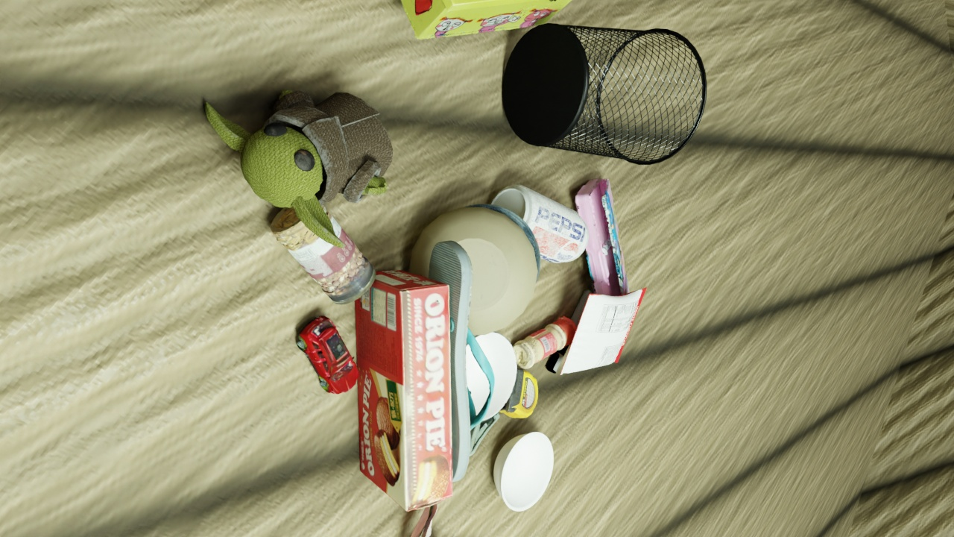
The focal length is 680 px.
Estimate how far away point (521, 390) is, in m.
0.92
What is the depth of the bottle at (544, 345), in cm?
97.0
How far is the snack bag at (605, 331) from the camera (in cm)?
100.2
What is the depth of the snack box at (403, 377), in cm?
74.0
